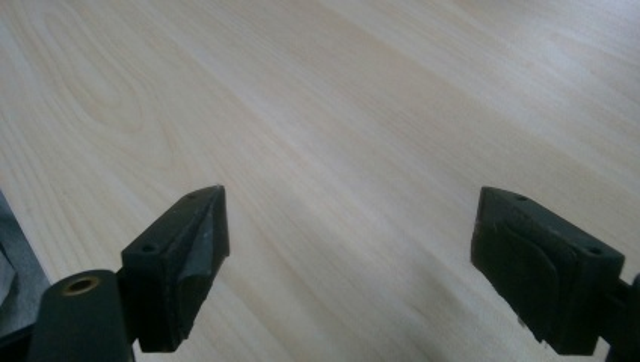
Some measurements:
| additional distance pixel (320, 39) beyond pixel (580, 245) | 11.9 centimetres |
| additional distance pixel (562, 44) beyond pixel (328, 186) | 2.6 centimetres |
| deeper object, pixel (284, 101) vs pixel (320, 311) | pixel (284, 101) |
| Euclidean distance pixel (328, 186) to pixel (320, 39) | 9.1 centimetres |
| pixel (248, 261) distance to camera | 13.4 centimetres |
